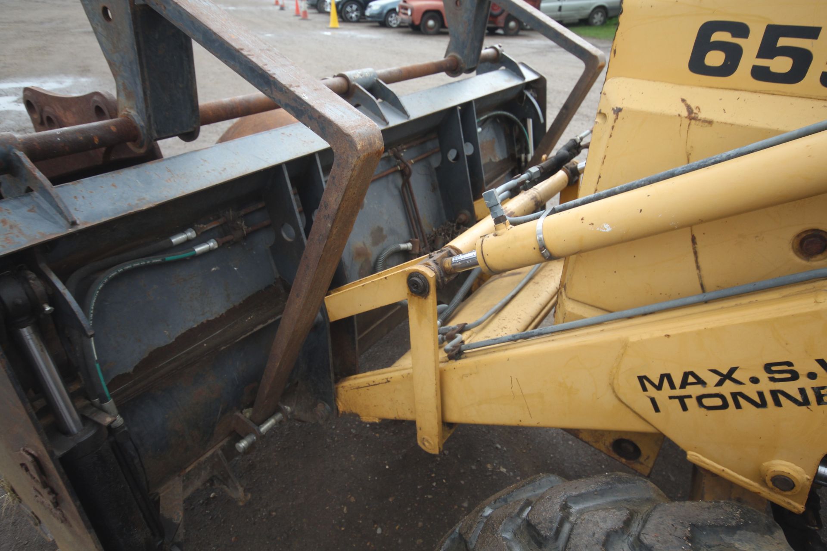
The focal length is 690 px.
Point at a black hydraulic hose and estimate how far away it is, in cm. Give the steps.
Location: (93, 299)
Opposite edges: (84, 365), (210, 239)
Size in the image = √((210 − 84)² + (365 − 239)²) = 178 px
Physical size ≈ 43.8 cm
Distance from the camera = focal length × physical size / size in the image = 690 × 43.8 / 178 = 169.8 cm
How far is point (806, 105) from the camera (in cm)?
126.5
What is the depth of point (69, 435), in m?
1.59
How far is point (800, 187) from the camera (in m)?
1.17
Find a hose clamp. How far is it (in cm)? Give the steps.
Location: (540, 234)
Opposite edges: (542, 257), (547, 208)
Size in the image = √((547 − 542)² + (257 − 208)²) = 49 px
Physical size ≈ 10.3 cm
Distance from the camera = focal length × physical size / size in the image = 690 × 10.3 / 49 = 145.0 cm
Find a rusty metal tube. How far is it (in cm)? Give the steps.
Location: (76, 138)
Opposite edges: (0, 144), (139, 130)
Size in the image = √((139 − 0)² + (144 − 130)²) = 140 px
Physical size ≈ 33.8 cm
Distance from the camera = focal length × physical size / size in the image = 690 × 33.8 / 140 = 166.6 cm
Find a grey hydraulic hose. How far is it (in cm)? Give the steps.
Location: (489, 311)
Opposite edges: (445, 346), (542, 264)
Size in the image = √((542 − 445)² + (346 − 264)²) = 127 px
Physical size ≈ 37.7 cm
Distance from the camera = focal length × physical size / size in the image = 690 × 37.7 / 127 = 204.8 cm
